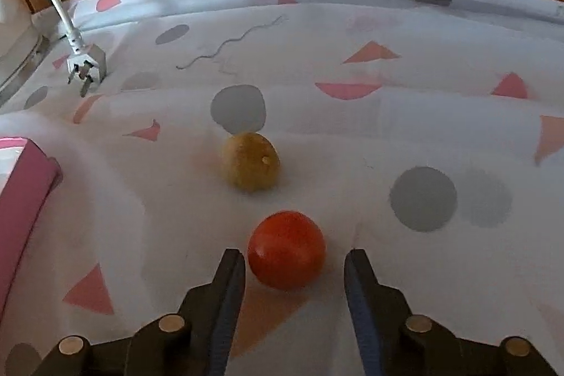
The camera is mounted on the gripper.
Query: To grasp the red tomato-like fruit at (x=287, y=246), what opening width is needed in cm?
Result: 2.7 cm
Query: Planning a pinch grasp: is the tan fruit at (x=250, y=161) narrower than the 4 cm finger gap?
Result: yes
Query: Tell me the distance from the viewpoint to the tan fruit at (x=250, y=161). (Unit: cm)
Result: 14.2 cm
